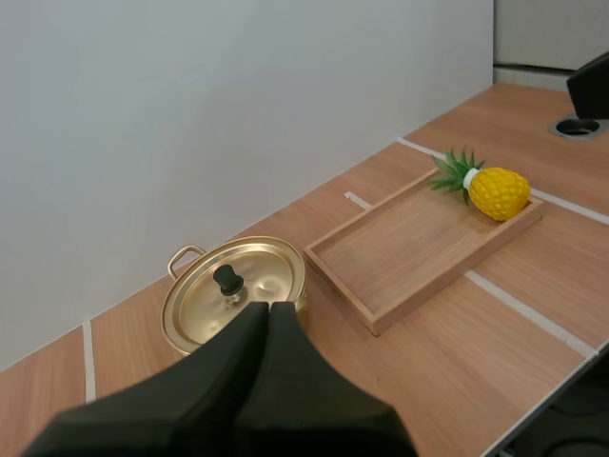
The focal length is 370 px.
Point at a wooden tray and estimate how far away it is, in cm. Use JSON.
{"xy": [398, 252], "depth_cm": 47.2}
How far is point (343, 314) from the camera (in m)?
0.434
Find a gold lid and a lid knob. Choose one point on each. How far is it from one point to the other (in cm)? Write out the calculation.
Gold lid: pixel (200, 308), depth ~ 40.6 cm
Lid knob: pixel (229, 281), depth ~ 39.4 cm
Offset in the image plane ~ 4.8 cm
Depth offset = 40.6 - 39.4 = 1.2 cm
Total distance = sqrt(offset in the image plane**2 + depth offset**2) = sqrt(4.8**2 + 1.2**2) = 4.9 cm
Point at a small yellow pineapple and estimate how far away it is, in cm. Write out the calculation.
Location: (500, 192)
Edge pixels: (434, 160), (524, 205)
Span in pixels = sqrt((524 - 434)**2 + (205 - 160)**2) = 101 px
Actual span ~ 12.7 cm
Distance = focal length * actual span / span in pixels = 370 * 12.7 / 101 = 46.5 cm
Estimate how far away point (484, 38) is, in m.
0.699
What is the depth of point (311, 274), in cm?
49.9
